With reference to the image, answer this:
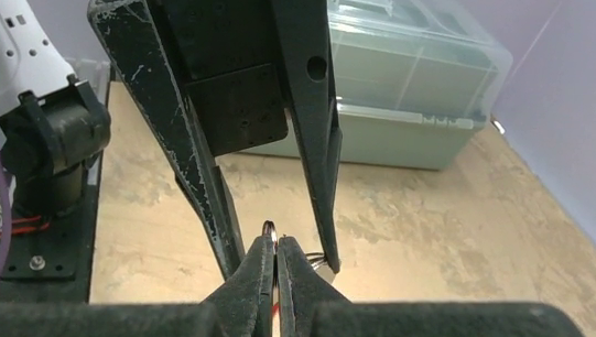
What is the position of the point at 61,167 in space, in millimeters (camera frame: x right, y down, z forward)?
(-212, -1, 419)

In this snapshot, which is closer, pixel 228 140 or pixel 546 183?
pixel 228 140

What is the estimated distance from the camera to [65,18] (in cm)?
67.6

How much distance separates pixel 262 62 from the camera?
0.192 metres

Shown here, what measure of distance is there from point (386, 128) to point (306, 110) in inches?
19.54

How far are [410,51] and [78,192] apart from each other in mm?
422

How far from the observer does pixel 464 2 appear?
2.634 feet

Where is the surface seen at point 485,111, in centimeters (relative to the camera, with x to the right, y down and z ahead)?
(26.6, -8.1, 68.6)

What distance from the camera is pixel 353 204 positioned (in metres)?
0.654

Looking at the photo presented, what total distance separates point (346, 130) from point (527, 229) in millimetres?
316

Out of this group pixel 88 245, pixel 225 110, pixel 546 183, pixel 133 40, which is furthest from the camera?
pixel 546 183

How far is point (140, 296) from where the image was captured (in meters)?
0.468

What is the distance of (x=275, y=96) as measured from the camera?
0.207 meters

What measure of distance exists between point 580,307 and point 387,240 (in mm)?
263

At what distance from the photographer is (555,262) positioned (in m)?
0.685

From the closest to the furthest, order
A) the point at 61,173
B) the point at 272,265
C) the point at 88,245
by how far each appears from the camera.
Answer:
the point at 272,265, the point at 61,173, the point at 88,245

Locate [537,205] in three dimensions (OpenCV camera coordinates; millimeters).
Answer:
(382, 58, 777)

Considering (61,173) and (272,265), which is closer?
(272,265)

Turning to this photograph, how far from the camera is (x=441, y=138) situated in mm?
693

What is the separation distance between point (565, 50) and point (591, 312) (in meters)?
0.450

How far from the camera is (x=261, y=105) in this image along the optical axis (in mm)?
210

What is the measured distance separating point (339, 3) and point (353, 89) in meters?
0.115
